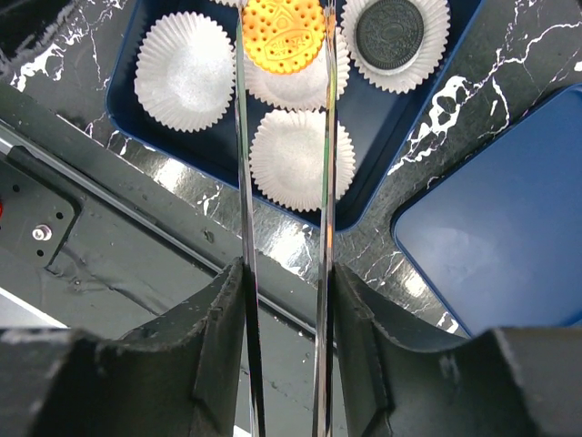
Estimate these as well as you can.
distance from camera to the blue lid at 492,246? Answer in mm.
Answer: 296
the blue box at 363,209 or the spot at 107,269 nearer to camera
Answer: blue box at 363,209
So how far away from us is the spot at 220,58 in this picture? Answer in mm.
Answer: 260
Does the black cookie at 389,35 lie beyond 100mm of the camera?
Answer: yes
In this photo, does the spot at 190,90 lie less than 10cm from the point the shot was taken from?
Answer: no
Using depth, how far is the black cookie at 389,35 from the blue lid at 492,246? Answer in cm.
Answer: 18.6
